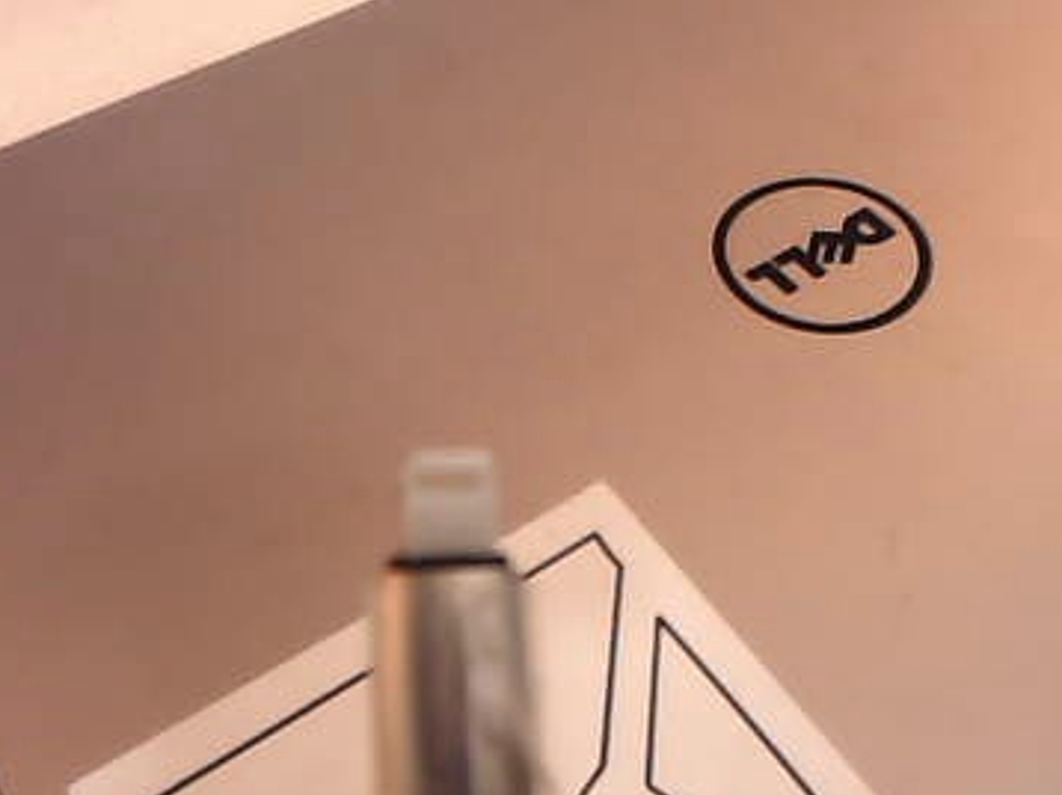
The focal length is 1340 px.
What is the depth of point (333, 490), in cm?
21.7
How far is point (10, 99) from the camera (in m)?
0.30
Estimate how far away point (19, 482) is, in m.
0.22
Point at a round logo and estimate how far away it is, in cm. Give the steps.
Location: (820, 253)
Edges: (716, 255), (929, 255)
Span in the image = 929 − 716 = 213 px
Real span ≈ 4.0 cm
Depth = focal length × real span ÷ span in the image = 1340 × 4.0 ÷ 213 = 25.2 cm
